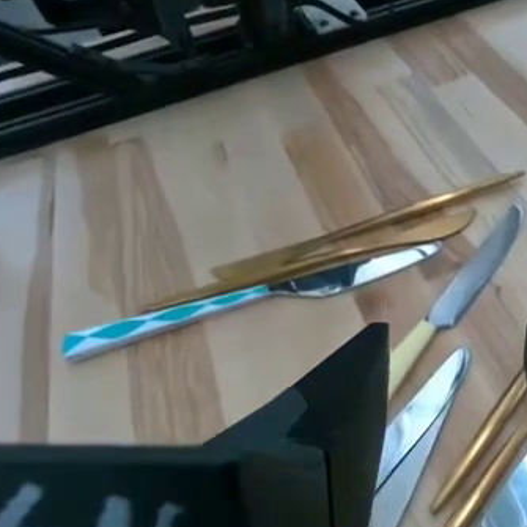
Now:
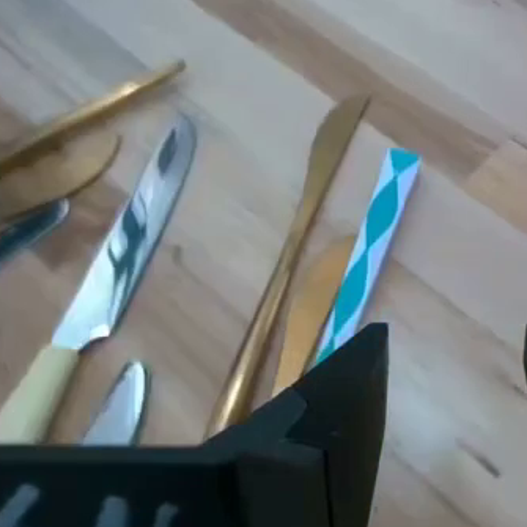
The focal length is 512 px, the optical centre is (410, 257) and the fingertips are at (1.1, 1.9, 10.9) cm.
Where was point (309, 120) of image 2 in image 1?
out of view
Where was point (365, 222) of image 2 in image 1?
out of view
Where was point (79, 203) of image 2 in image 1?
[445, 245]
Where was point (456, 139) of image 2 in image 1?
out of view
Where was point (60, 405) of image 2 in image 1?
[418, 359]
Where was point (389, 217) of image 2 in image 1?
out of view
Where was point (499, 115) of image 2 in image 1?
out of view
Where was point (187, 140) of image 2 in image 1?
[516, 223]
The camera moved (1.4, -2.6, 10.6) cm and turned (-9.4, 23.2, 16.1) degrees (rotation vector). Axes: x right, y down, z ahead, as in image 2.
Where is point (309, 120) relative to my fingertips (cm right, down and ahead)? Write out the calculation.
Same point in image 1: out of view, so can't triangulate
Depth by eye ≈ 22.9 cm
Right of the camera = (x − centre x) × depth / focal length = (309 − 410) × 22.9 / 512 = -4.5 cm
Down from the camera = (y − centre y) × depth / focal length = (120 − 257) × 22.9 / 512 = -6.1 cm
Offset = (right, down, depth) − fingertips = (-4.5, -6.1, 22.9) − (1.1, 1.9, 10.9) = (-5.6, -8.0, 12.0) cm
Is that point where the fingertips would close? no
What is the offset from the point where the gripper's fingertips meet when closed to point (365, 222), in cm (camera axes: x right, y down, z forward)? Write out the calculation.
Same point in image 1: out of view, so can't triangulate
Depth by eye ≈ 19.2 cm
Right of the camera = (x − centre x) × depth / focal length = (365 − 410) × 19.2 / 512 = -1.7 cm
Down from the camera = (y − centre y) × depth / focal length = (222 − 257) × 19.2 / 512 = -1.3 cm
Offset = (right, down, depth) − fingertips = (-1.7, -1.3, 19.2) − (1.1, 1.9, 10.9) = (-2.8, -3.2, 8.3) cm
Is that point where the fingertips would close? no
